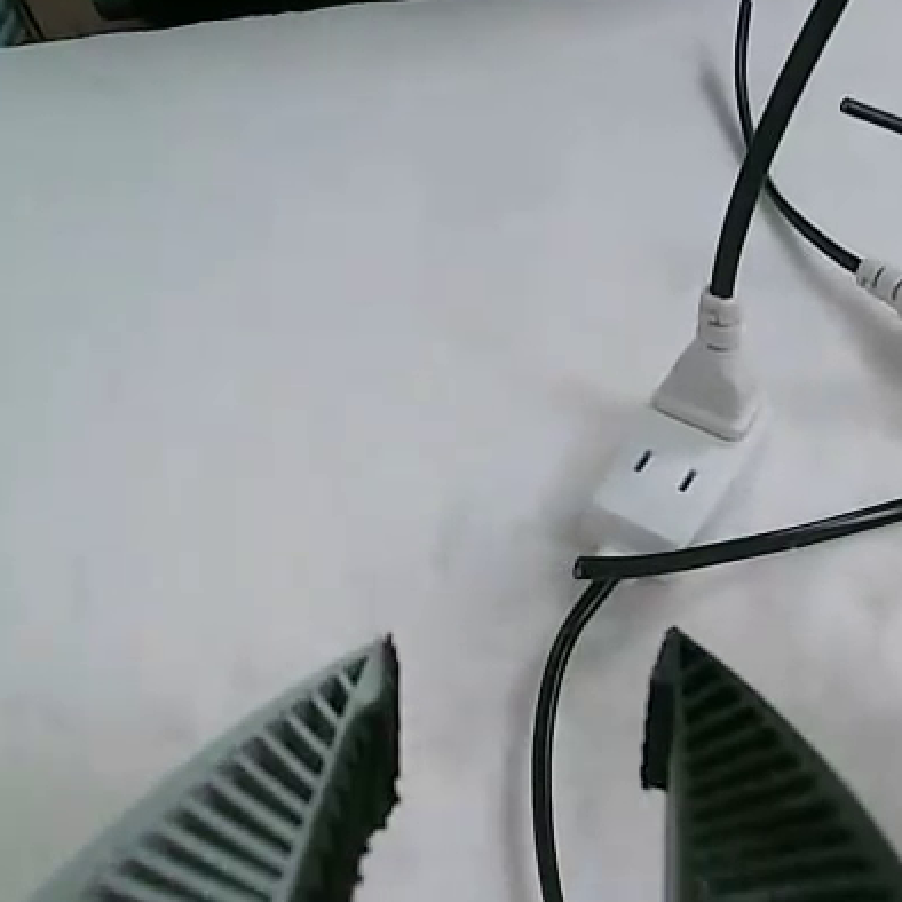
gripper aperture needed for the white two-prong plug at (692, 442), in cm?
2.5 cm
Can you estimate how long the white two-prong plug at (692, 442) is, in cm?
4.9 cm
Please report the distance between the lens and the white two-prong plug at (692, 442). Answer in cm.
22.7 cm
